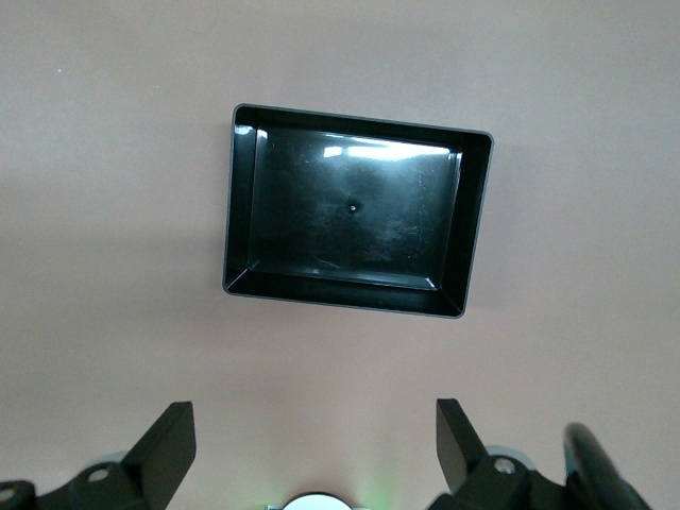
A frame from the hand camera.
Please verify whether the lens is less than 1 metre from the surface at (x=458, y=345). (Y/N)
Y
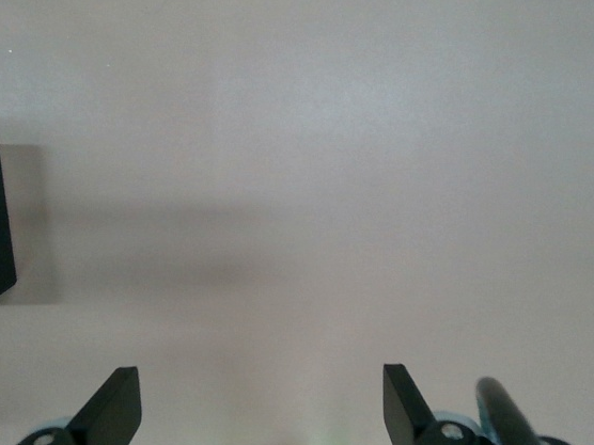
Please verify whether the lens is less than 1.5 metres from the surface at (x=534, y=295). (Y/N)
Y
